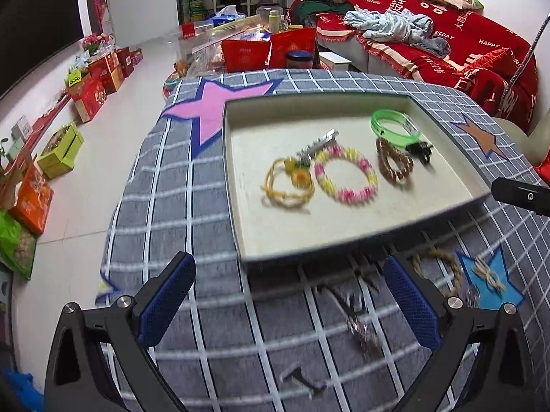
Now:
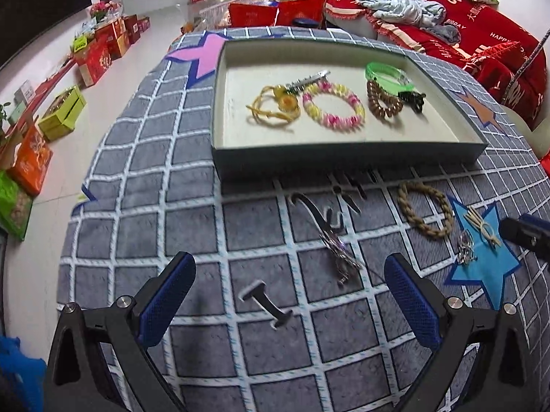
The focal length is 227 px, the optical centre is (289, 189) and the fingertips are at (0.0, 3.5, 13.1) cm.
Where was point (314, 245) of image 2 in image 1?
[340, 328]
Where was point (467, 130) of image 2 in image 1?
[475, 178]
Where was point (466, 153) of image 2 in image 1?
[474, 204]
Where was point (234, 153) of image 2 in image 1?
[262, 261]
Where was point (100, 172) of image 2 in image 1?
[118, 259]
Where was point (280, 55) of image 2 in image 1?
[285, 113]
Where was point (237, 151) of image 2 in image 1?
[265, 260]
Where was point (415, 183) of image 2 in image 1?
[427, 250]
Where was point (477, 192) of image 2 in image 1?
[484, 239]
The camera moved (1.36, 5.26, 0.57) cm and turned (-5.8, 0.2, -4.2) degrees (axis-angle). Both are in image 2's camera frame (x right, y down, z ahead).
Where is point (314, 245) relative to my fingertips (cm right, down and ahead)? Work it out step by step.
In image 1: (340, 328)
Lens distortion: too large to triangulate
Depth by eye ≈ 14.2 cm
Right of the camera ≈ 1.6 cm
Down from the camera ≈ 3.7 cm
From the fingertips = (right, down, depth) - fingertips = (1.6, 3.7, 14.2) - (0.0, 3.5, 13.1) = (1.6, 0.2, 1.1) cm
Would the fingertips close on that exact spot? maybe
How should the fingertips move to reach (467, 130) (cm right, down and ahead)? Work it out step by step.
In image 1: (475, 178)
Lens distortion: too large to triangulate
Depth by eye ≈ 21.3 cm
Right of the camera ≈ 22.4 cm
Down from the camera ≈ -7.4 cm
From the fingertips = (right, down, depth) - fingertips = (22.4, -7.4, 21.3) - (0.0, 3.5, 13.1) = (22.4, -10.9, 8.2) cm
Would the fingertips close on that exact spot? no
